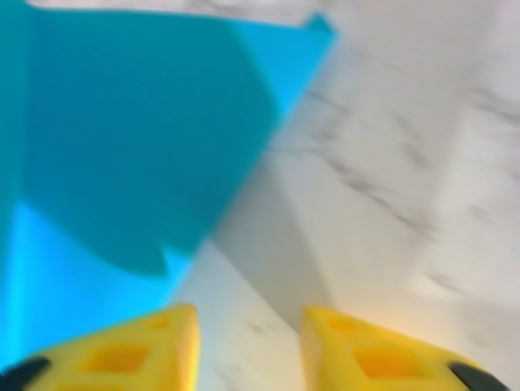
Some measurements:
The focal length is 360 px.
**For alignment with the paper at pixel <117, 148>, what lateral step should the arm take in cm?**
Taken left-right from the claw, the paper at pixel <117, 148> is located 4.2 centimeters left.

